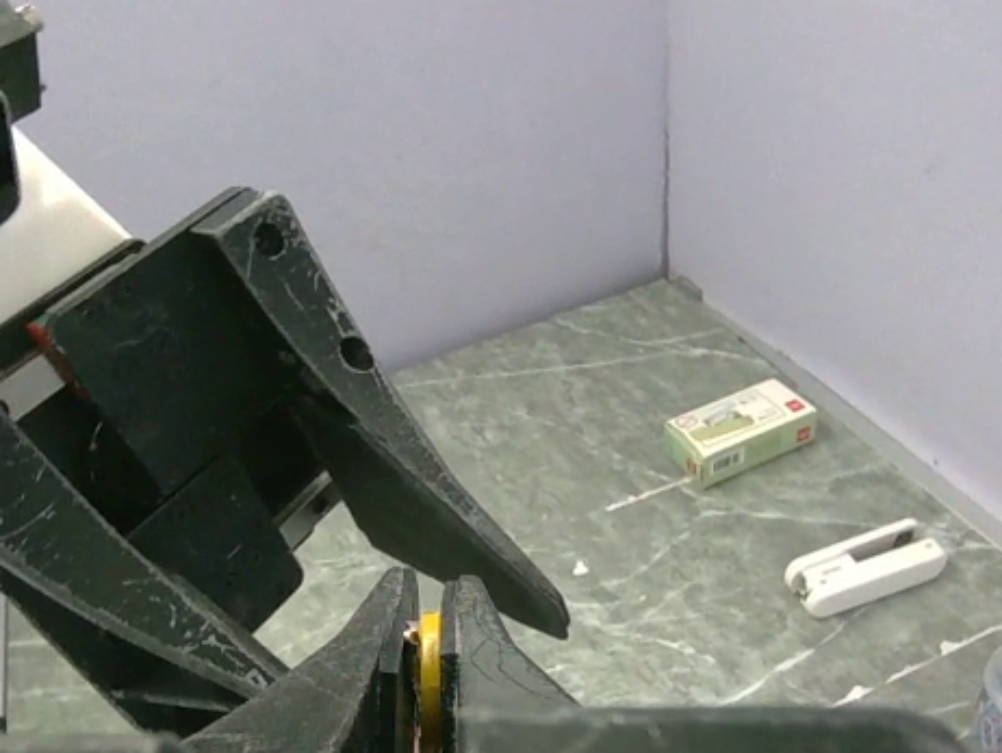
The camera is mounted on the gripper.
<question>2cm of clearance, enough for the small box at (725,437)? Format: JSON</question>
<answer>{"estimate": false}</answer>
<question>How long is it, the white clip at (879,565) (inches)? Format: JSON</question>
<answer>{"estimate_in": 4.2}</answer>
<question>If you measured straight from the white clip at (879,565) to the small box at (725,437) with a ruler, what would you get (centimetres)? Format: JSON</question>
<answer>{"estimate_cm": 15.7}</answer>
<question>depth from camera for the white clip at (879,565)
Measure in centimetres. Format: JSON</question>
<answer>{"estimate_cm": 58.0}</answer>
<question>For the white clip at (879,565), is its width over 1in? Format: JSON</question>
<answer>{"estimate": true}</answer>
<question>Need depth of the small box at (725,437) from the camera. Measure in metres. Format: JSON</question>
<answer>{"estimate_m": 0.681}</answer>
